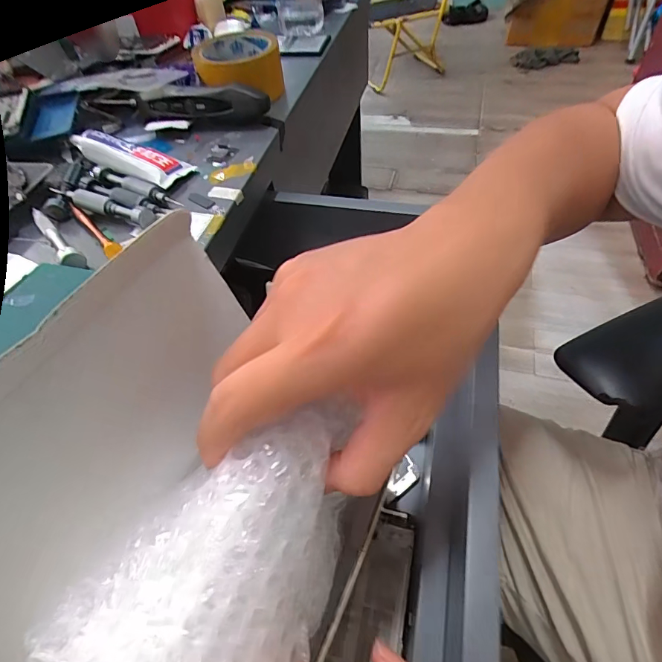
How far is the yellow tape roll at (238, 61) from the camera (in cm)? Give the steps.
Edges: (193, 64), (281, 64)
Actual size across the view ≈ 10.3 cm
Apparent size = 281 - 193 = 88 px
Focal length ≈ 410 px
Distance = focal length · actual size / apparent size = 410 · 10.3 / 88 = 48.0 cm
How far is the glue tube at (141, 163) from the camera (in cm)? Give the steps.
Edges: (72, 135), (186, 176)
Actual size across the view ≈ 11.7 cm
Apparent size = √((186 - 72)² + (176 - 135)²) = 121 px
Distance = focal length · actual size / apparent size = 410 · 11.7 / 121 = 39.6 cm
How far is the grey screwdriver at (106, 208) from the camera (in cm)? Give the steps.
Edges: (56, 191), (155, 221)
Actual size across the view ≈ 8.8 cm
Apparent size = √((155 - 56)² + (221 - 191)²) = 103 px
Distance = focal length · actual size / apparent size = 410 · 8.8 / 103 = 35.0 cm
